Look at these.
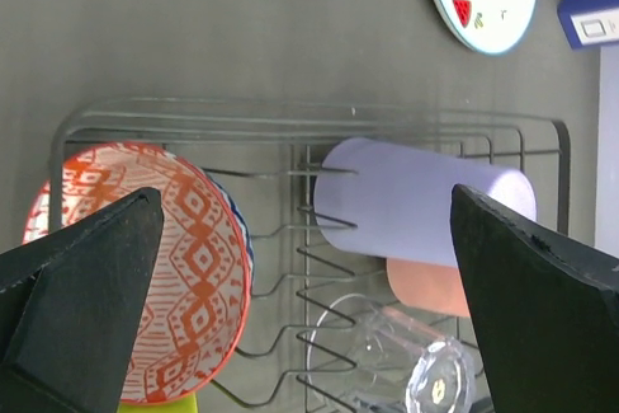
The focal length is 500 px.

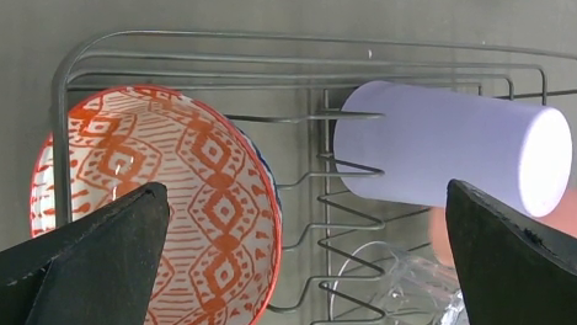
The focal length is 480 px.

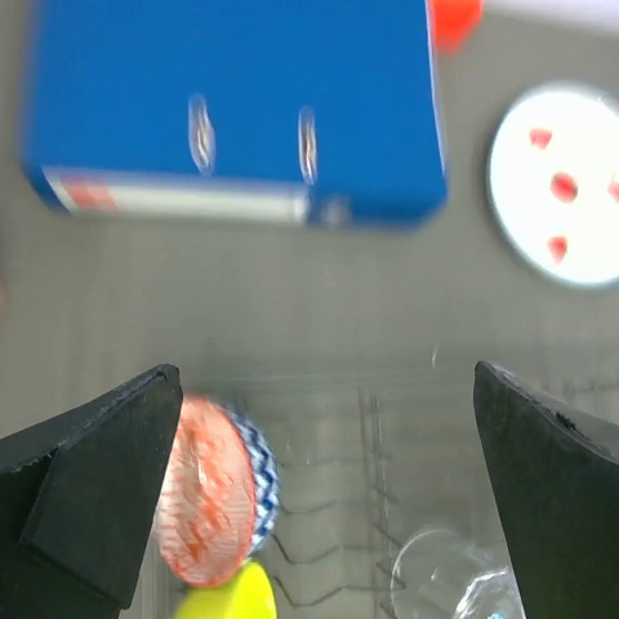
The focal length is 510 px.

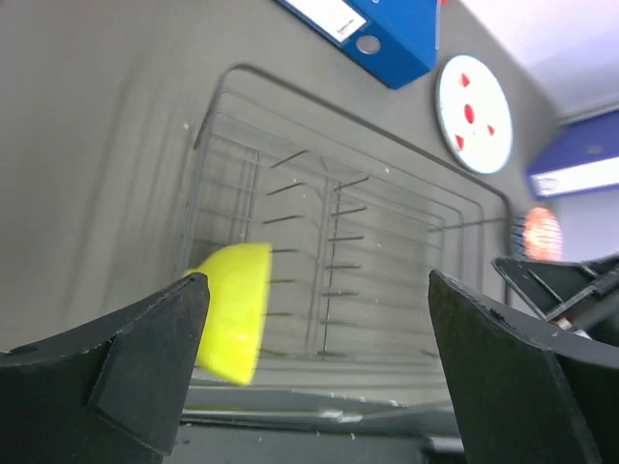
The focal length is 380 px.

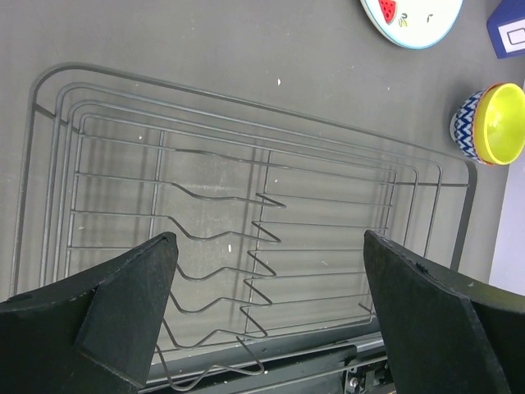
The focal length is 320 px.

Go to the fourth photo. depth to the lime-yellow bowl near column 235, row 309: 25.0 cm
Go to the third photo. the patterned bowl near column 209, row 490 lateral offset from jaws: left 6.8 cm
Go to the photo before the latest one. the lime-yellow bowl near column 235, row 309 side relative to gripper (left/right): left
